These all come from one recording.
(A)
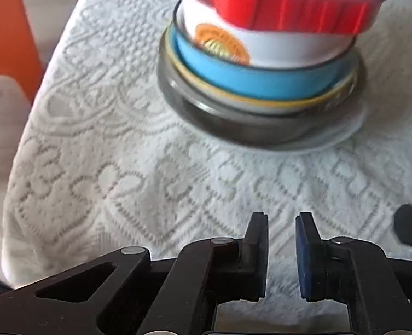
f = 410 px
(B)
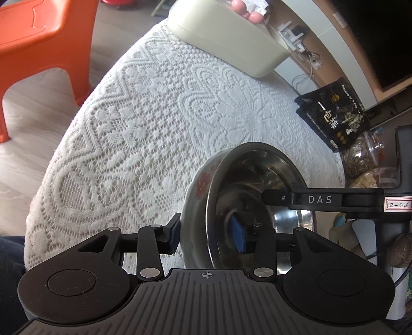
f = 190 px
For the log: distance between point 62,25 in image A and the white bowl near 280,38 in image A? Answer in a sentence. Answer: The vector from point 62,25 in image A to the white bowl near 280,38 in image A has a length of 1069 mm.
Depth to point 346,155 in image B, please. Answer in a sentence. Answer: From where the picture was taken, point 346,155 in image B is about 511 mm away.
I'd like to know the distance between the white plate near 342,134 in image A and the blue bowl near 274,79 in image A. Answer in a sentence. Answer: The estimated distance from the blue bowl near 274,79 in image A to the white plate near 342,134 in image A is 76 mm.
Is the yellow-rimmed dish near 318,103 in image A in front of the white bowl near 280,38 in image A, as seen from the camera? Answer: No.
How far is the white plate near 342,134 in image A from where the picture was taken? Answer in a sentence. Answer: Seen from the camera, the white plate near 342,134 in image A lies at a depth of 294 mm.
